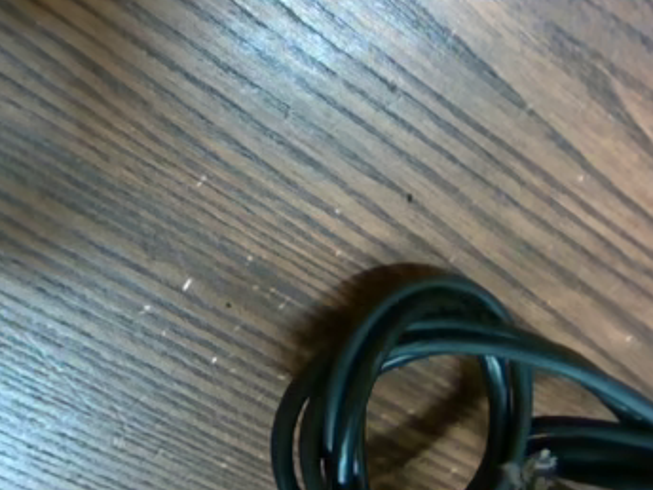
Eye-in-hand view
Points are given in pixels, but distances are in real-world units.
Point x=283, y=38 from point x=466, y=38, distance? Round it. 0.04 metres.
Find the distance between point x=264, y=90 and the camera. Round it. 0.13 metres.
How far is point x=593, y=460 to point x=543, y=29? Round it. 0.10 metres.
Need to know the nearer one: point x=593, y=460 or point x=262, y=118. Point x=262, y=118.
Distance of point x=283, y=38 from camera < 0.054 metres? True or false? False.
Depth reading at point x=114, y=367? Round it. 0.13 metres.
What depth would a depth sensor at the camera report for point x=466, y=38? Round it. 0.13 metres.
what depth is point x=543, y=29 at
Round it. 0.14 metres.
